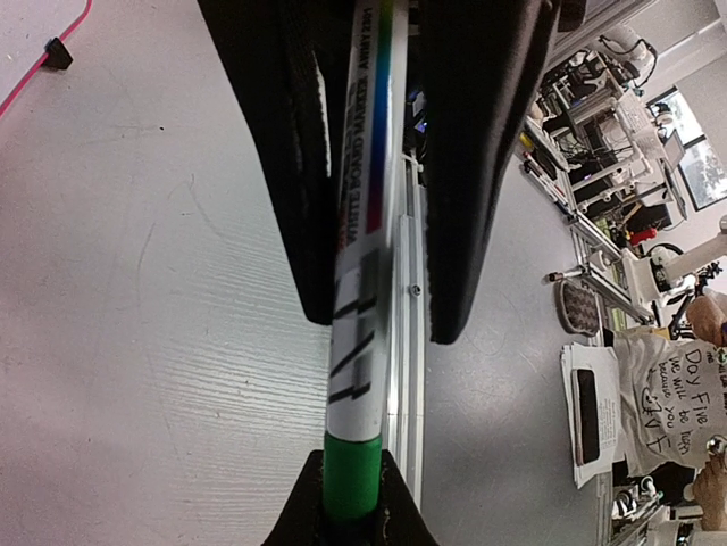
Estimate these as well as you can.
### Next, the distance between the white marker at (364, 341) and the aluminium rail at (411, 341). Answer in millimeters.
Just about 309 mm.

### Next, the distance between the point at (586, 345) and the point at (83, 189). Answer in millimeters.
Just about 734 mm.

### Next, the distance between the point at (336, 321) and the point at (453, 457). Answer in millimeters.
Just about 350 mm.

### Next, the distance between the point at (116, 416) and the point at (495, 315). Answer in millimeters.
Just about 416 mm.

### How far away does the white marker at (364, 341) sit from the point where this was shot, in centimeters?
The camera is 6.2 cm from the white marker at (364, 341).

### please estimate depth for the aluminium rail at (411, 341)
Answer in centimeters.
It's 36.0 cm away.

